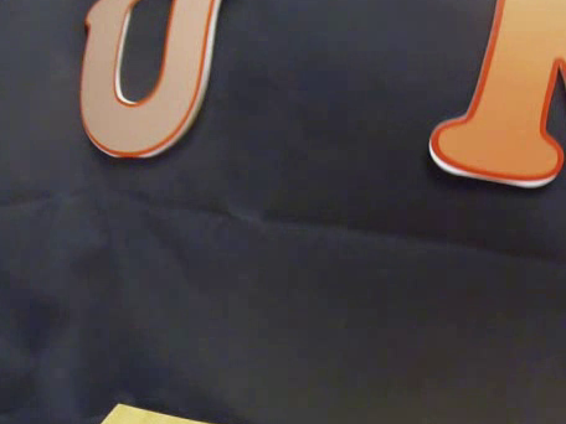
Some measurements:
Of the two, pixel (148, 227) and pixel (519, 103), the one nearest the camera is pixel (519, 103).
Of the pair pixel (346, 120) and pixel (175, 322), the one farther out is pixel (175, 322).
The distance from the camera to pixel (240, 112) is 15 inches.
A string stretched from pixel (519, 103) to pixel (148, 227) would measure 16 inches.
As the crow flies, pixel (175, 322) to pixel (332, 70) is 14 inches.
Seen from the camera, pixel (309, 269) lies at a depth of 15 inches.
